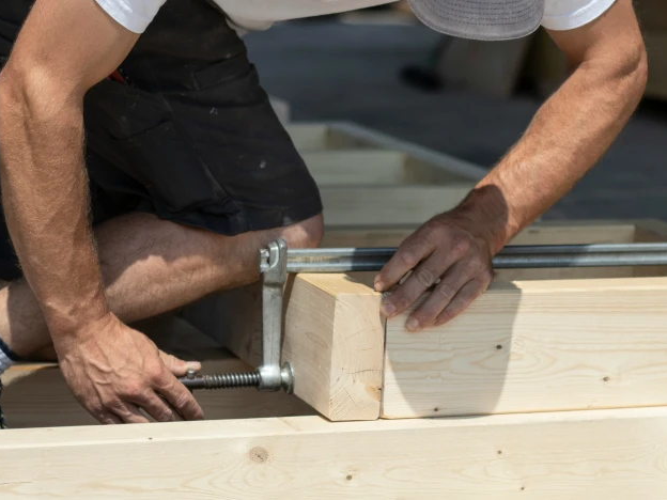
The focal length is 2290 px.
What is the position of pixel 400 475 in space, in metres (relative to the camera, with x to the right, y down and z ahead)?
(0.11, 0.38, 3.87)

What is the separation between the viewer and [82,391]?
4031mm

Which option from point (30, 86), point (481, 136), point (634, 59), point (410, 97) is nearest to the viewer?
point (30, 86)

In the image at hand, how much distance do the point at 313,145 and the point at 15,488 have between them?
588cm

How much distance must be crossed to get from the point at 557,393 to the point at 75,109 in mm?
998

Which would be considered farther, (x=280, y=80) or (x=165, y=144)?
(x=280, y=80)

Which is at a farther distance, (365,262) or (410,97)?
(410,97)

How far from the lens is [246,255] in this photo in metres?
4.49

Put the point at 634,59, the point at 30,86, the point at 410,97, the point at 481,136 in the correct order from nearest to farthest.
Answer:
the point at 30,86 < the point at 634,59 < the point at 481,136 < the point at 410,97

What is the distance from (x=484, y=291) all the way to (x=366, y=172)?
14.1ft

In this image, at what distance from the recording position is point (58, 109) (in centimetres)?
363

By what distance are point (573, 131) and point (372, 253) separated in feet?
1.65

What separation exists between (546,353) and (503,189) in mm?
393

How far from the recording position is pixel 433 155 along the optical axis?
8254 millimetres

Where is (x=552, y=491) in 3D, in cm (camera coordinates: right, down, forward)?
(38, 42, 400)

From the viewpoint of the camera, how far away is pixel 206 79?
4502mm

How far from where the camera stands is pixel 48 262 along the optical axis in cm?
382

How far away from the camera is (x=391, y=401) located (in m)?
3.91

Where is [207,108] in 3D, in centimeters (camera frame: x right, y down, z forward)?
(-25, -28, 452)

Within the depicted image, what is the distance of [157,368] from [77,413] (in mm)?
669

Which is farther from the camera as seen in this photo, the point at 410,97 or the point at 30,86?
the point at 410,97

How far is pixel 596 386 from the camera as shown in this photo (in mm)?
4051

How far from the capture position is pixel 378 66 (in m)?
22.6
